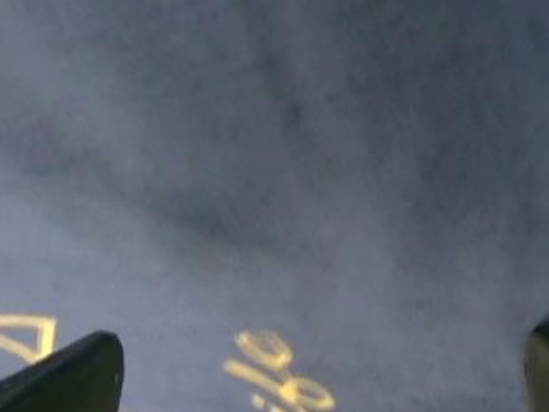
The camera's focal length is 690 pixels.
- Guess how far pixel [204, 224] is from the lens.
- 15.2 cm from the camera.
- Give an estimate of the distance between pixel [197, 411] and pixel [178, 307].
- 6.0 cm
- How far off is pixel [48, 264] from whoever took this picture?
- Approximately 19.3 cm.
